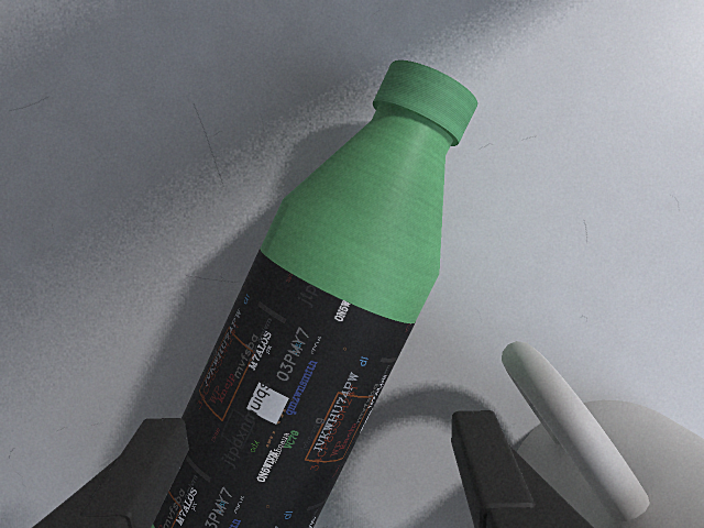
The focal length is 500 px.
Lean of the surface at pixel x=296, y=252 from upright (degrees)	63
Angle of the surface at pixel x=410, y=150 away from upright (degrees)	64
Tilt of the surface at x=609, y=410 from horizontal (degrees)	88
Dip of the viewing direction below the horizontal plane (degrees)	84
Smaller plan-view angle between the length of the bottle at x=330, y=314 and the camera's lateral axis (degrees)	64
